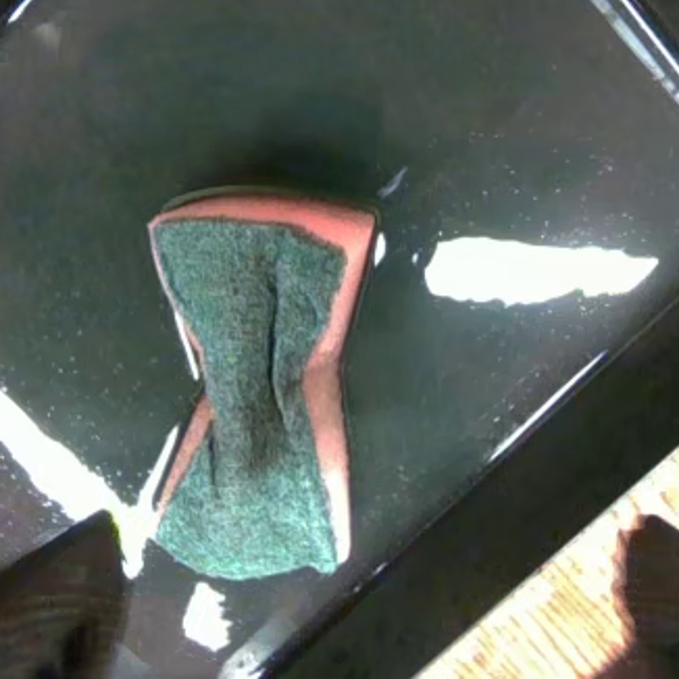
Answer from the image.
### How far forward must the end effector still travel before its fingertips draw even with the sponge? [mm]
about 49 mm

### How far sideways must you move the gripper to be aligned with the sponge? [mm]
32 mm left

